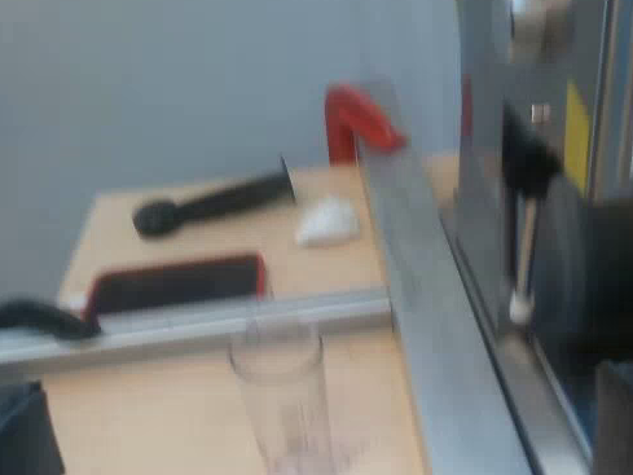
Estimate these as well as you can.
Checking the spot at pixel (571, 439) against the spot at pixel (346, 181), the farther from the camera turns out to be the spot at pixel (346, 181).
The distance from the camera to the spot at pixel (325, 258) is 68.3 cm.
The depth of the spot at pixel (9, 236) is 99.8 cm.
The direct distance between the spot at pixel (346, 181) and the spot at pixel (20, 284) works out to 50.4 cm.
Between the spot at pixel (316, 264) and the spot at pixel (20, 284), the nearer to the camera turns out to be the spot at pixel (316, 264).
The spot at pixel (139, 192) sits 81.9 cm from the camera.
